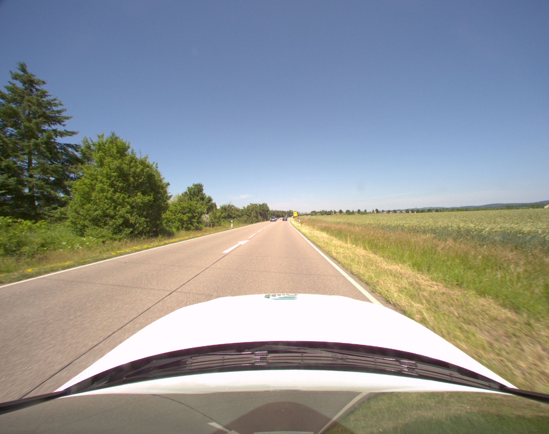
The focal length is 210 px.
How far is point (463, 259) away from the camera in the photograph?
578cm

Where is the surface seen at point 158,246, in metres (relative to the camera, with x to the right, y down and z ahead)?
(-6.48, 1.65, 11.14)

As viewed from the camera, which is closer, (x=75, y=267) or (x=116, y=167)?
(x=75, y=267)

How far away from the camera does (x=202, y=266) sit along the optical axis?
6.31 meters

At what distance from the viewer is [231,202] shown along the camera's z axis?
46.0 m

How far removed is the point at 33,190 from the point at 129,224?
39.1ft

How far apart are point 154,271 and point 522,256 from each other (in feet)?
30.2

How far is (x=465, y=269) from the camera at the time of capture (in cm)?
480

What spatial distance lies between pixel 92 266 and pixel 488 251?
11.4 meters

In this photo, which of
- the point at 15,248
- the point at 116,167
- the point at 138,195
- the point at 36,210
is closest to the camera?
the point at 15,248

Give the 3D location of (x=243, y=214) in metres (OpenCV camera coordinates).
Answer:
(-9.06, -0.36, 53.57)

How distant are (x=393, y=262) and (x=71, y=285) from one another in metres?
9.00

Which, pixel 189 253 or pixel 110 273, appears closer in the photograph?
pixel 110 273

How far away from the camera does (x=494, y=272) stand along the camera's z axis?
13.8 ft

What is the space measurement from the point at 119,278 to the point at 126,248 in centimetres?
666

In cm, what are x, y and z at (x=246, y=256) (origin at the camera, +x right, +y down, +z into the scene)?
(-123, 156, 793)

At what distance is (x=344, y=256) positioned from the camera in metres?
7.40

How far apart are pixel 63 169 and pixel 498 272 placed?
1122 inches

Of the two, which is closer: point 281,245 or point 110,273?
point 110,273

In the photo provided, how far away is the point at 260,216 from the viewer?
256ft

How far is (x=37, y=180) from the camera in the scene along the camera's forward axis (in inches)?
633

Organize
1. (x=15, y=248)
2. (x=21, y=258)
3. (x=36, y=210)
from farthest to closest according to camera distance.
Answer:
1. (x=36, y=210)
2. (x=15, y=248)
3. (x=21, y=258)

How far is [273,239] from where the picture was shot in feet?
44.9
